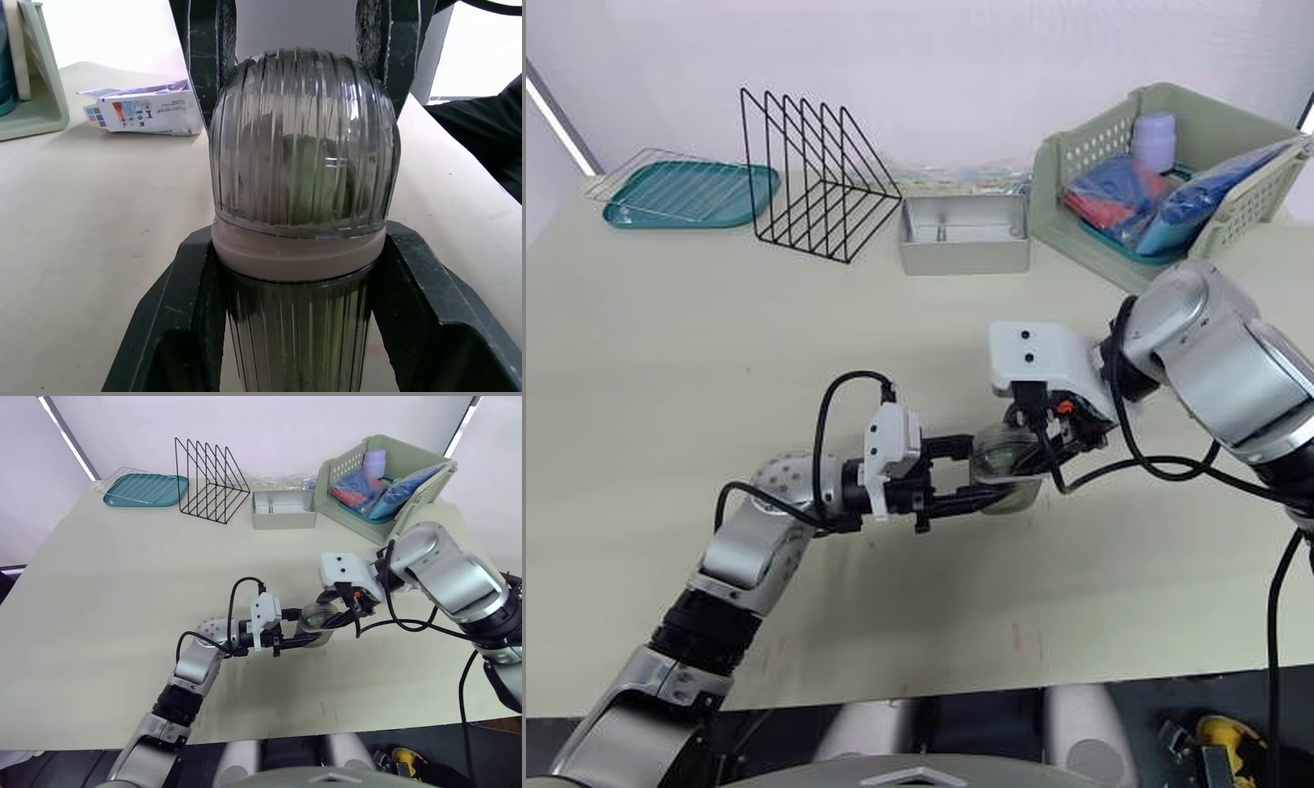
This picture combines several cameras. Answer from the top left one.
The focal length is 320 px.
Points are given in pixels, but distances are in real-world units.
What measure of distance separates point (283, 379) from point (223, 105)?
6.7 cm

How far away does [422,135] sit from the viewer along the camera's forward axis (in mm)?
334

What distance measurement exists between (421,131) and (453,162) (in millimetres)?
74

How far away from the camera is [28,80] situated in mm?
417

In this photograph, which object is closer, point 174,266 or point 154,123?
point 174,266

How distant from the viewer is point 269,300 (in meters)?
0.068

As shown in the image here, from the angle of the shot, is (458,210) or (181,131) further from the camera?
(181,131)

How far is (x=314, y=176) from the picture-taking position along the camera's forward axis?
0.190 ft

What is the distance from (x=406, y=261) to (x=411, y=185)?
0.210 m

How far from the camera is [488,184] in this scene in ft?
0.821

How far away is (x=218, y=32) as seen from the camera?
68 mm

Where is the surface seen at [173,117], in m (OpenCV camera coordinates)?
(-0.101, -0.089, 0.357)

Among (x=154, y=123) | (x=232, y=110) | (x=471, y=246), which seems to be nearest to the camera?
(x=232, y=110)

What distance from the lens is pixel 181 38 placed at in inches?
2.69

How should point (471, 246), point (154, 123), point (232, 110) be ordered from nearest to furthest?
point (232, 110) → point (471, 246) → point (154, 123)

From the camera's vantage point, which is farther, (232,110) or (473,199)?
(473,199)

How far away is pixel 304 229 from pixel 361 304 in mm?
27

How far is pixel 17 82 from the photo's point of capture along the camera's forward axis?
422mm

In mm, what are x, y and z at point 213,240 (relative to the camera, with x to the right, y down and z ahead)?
(-11, 10, 71)

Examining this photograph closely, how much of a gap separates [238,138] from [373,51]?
0.037 meters

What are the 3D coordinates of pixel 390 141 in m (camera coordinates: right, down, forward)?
(0.025, -0.011, 0.061)

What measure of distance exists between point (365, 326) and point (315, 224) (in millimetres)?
38

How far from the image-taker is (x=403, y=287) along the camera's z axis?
6.2 cm
